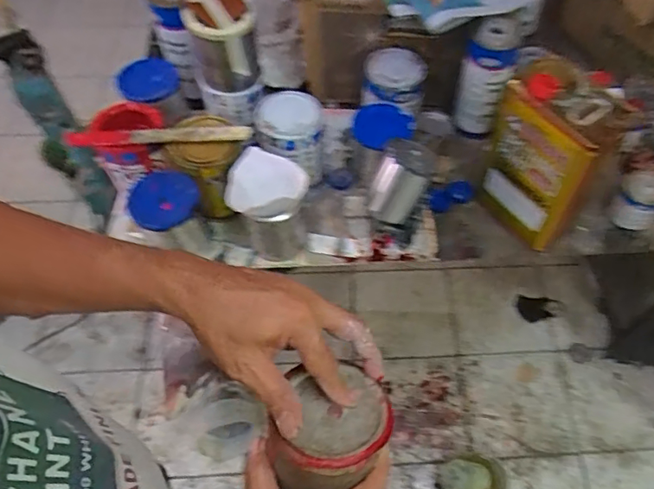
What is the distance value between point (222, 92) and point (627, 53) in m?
0.772

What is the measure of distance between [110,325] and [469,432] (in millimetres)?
1052

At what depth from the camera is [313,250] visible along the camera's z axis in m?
0.864

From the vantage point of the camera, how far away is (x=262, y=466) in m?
0.420

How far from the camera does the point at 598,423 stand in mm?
1300

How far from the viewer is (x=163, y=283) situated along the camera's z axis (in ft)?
1.249

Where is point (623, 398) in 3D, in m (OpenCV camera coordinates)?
(0.847, 0.440, 1.333)

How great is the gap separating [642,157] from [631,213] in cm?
18.1

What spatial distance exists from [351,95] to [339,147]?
0.338 ft

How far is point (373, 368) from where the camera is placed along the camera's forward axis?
0.419m

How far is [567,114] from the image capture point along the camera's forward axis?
2.251 ft

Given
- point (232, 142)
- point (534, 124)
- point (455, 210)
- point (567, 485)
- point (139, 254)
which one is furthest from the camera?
point (567, 485)

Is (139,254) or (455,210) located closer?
(139,254)

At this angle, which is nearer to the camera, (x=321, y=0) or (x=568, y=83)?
(x=568, y=83)

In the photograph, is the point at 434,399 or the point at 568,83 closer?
the point at 568,83

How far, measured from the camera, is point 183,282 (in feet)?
1.241

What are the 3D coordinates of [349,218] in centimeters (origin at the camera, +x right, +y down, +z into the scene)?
(4.3, -4.1, 88.1)

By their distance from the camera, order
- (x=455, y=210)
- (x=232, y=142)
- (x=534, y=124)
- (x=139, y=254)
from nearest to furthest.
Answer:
1. (x=139, y=254)
2. (x=534, y=124)
3. (x=232, y=142)
4. (x=455, y=210)

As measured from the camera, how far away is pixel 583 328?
143.9 centimetres

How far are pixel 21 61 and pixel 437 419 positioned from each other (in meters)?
1.190

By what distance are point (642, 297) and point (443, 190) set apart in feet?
2.876

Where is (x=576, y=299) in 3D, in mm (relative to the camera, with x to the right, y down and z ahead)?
(772, 170, 1490)

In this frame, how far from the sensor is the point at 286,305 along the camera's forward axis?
375mm
